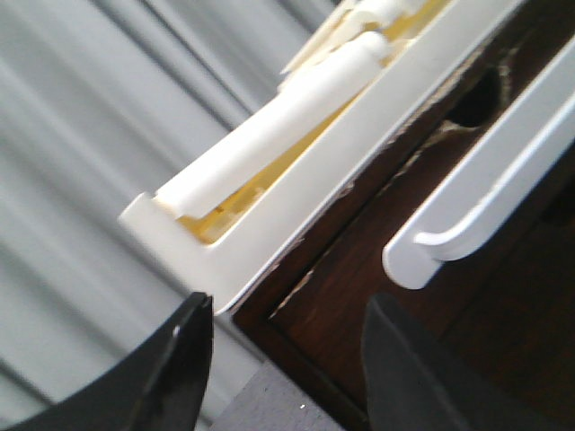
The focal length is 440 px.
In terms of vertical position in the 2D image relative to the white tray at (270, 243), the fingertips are further down.
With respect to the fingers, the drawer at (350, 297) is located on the right.
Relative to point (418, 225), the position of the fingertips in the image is lower.
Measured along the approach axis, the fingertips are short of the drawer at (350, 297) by 93 millimeters.
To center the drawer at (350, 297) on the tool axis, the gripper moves 33 millimeters to the right and 53 millimeters down.
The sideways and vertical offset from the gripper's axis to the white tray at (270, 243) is 7 millimeters to the left and 28 millimeters down.
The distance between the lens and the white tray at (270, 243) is 221 millimeters.
